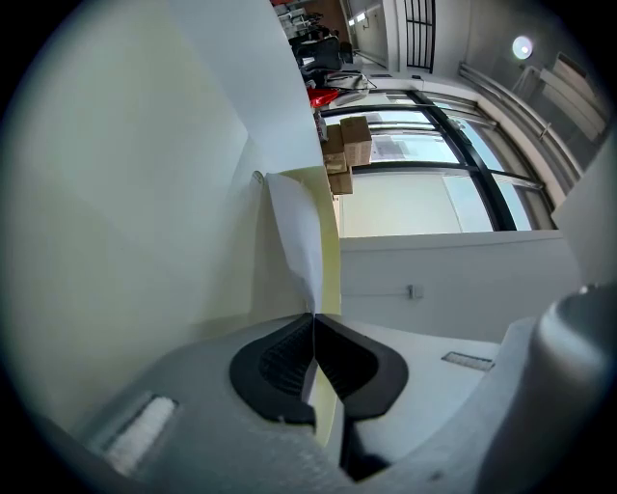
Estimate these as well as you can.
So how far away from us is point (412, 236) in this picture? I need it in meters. 0.843 m
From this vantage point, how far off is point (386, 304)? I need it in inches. 30.8 in
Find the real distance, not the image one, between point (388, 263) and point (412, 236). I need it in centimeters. 24.3 cm
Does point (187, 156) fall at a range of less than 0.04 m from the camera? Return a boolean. False
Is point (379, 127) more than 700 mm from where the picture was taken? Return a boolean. True
